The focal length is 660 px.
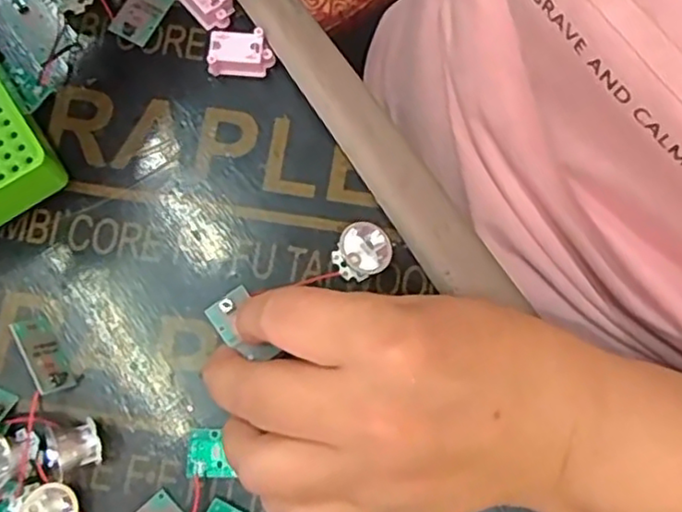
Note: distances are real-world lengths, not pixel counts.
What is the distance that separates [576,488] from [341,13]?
0.504 m

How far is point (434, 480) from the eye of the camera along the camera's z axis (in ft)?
0.750

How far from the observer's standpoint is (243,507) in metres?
0.276

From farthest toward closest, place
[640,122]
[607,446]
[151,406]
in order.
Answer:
1. [151,406]
2. [607,446]
3. [640,122]

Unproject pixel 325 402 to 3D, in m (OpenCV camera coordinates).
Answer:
(-0.005, 0.050, 0.226)

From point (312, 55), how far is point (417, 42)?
109mm

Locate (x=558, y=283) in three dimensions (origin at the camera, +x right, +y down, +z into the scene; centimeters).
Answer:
(10.7, 1.3, 32.5)

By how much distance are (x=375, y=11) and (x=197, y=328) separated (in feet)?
1.437

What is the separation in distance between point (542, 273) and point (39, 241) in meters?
0.240

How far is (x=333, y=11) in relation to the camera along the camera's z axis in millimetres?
621

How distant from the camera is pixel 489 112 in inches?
12.41

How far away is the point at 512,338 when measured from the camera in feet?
0.771

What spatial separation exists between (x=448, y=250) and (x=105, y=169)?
16.2 centimetres

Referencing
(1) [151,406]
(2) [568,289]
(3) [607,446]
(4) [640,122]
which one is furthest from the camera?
(2) [568,289]

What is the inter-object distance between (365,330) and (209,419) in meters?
0.100

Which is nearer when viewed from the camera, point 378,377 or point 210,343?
point 378,377

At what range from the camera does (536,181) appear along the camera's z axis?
0.303m

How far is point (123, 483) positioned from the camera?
0.920 ft

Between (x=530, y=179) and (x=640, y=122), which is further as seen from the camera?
(x=530, y=179)

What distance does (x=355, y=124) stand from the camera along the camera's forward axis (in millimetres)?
301

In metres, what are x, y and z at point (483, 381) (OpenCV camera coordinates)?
(0.048, 0.043, 0.226)

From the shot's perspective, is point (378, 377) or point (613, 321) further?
point (613, 321)

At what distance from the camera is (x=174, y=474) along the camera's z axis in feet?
0.926
